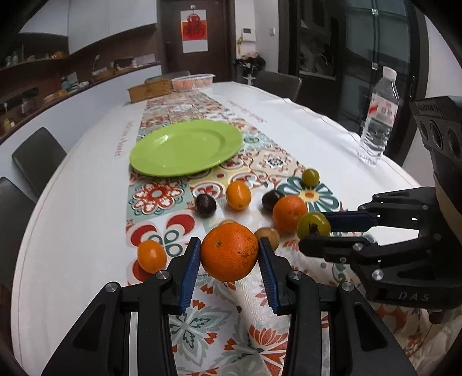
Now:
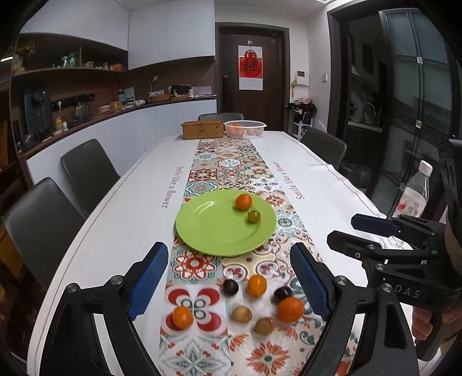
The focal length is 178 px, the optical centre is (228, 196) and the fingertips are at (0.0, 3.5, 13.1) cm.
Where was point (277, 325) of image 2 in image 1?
[281, 237]
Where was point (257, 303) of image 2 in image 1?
[245, 217]
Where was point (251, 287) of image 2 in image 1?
[231, 197]
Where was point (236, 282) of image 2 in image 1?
[212, 197]
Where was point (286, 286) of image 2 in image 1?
[275, 190]
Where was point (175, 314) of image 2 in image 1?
[140, 254]
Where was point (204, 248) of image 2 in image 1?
[167, 172]
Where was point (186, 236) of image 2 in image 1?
[143, 168]
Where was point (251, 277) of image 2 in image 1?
[228, 187]
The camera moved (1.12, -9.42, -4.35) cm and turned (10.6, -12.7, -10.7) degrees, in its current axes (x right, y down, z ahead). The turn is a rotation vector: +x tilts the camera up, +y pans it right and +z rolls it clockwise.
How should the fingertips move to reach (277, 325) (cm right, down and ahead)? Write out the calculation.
Match in image 1: (281, 237)
Lens distortion: too large to triangulate
Depth ≈ 20.2 cm
Right of the camera ≈ 7.1 cm
Down from the camera ≈ 18.7 cm
From the fingertips = (right, down, depth) - fingertips = (7.1, 18.7, 20.2) - (0.0, 3.5, 13.1) = (7.1, 15.2, 7.1) cm
Between the fingers? no
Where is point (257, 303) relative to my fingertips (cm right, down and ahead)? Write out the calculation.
Match in image 1: (245, 217)
Lens distortion: too large to triangulate
Depth ≈ 23.7 cm
Right of the camera ≈ 4.5 cm
Down from the camera ≈ 16.5 cm
From the fingertips = (right, down, depth) - fingertips = (4.5, 16.5, 23.7) - (0.0, 3.5, 13.1) = (4.5, 13.0, 10.6) cm
Between the fingers? no
